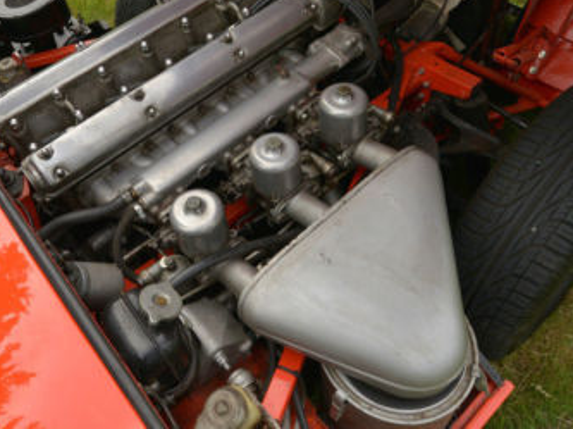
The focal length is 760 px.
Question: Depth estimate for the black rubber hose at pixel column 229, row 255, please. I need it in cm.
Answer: 114.3cm.

